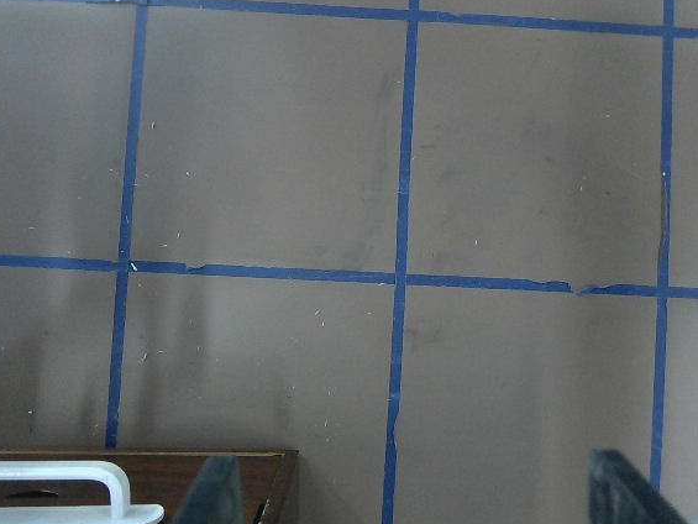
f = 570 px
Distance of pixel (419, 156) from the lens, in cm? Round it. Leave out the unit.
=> 51
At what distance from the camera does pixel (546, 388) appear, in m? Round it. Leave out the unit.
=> 0.51
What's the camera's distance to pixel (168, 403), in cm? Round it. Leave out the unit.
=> 50
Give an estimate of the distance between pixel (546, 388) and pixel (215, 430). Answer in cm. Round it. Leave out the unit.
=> 29
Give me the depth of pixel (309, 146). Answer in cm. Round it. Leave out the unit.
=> 51
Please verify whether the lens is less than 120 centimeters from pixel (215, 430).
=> yes
